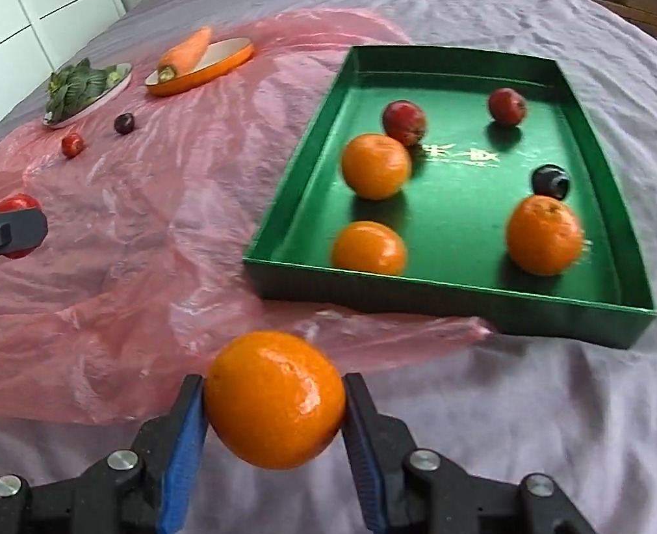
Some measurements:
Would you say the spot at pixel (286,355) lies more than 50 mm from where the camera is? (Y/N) Y
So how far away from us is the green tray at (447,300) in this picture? roughly 182 mm
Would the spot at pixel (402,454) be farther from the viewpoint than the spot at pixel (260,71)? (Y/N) N
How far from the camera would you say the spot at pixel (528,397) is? roughly 157 mm
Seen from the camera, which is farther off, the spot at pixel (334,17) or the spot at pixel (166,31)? the spot at pixel (166,31)
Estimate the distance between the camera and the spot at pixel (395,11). roughly 564 mm
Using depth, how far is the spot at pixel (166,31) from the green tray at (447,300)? roughly 891 mm
